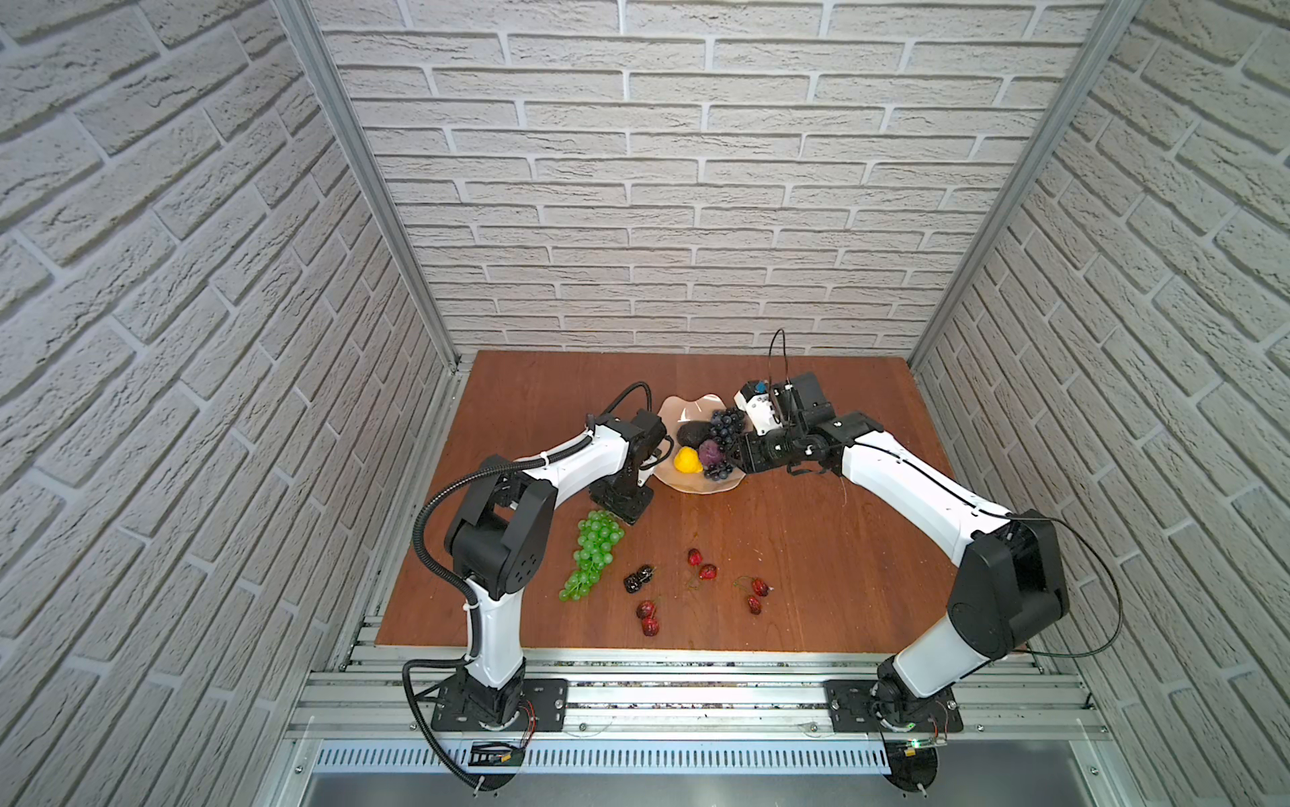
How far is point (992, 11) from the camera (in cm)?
73.6
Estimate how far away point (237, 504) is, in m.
0.631
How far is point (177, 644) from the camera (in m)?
0.555
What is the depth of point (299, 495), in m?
0.742
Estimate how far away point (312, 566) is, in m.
0.775
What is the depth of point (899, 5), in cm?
72.8
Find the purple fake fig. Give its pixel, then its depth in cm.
(709, 452), 100.1 cm
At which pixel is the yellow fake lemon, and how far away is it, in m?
(686, 458), 0.999 m
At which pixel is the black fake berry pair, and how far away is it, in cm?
(633, 582), 86.1 cm
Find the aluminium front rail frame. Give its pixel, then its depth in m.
(643, 714), 0.749 m
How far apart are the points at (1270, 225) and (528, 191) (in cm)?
104.4
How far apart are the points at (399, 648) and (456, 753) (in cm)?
20.5
